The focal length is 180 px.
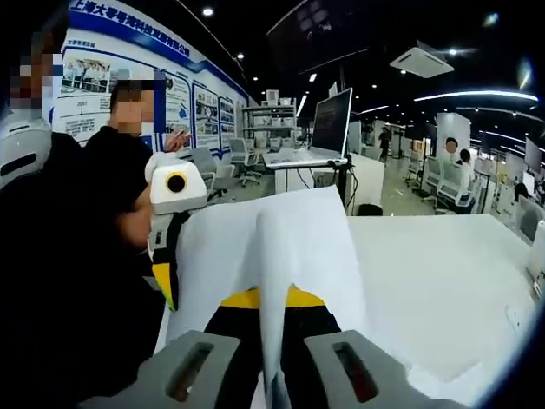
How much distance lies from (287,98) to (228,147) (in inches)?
81.32

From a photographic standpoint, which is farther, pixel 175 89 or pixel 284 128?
pixel 284 128

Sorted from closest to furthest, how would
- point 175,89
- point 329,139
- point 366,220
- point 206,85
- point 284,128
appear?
point 366,220
point 329,139
point 175,89
point 206,85
point 284,128

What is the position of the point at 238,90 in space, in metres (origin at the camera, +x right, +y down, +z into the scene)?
(-0.887, -2.964, 4.044)

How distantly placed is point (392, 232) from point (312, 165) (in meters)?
0.30

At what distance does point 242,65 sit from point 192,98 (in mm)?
2087

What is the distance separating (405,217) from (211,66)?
3539mm

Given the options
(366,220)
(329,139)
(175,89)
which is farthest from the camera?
(175,89)

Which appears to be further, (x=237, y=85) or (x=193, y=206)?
(x=237, y=85)

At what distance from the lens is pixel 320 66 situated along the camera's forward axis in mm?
538

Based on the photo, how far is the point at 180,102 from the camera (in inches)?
73.07

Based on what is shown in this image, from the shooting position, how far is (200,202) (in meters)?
0.21

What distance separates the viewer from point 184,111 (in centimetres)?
196.9

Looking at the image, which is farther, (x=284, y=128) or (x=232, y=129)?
(x=284, y=128)

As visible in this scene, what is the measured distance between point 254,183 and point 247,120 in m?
2.34

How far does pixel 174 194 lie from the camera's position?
0.609ft

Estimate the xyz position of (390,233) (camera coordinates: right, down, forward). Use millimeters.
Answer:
(299, 72, 389)

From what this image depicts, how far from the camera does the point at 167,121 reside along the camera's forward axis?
1.67 m

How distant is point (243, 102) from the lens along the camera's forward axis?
455.9cm

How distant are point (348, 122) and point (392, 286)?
0.47 metres

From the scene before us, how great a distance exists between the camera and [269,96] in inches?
165.34

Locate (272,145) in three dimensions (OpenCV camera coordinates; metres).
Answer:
(0.013, -1.599, 4.780)

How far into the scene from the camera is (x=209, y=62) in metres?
2.36
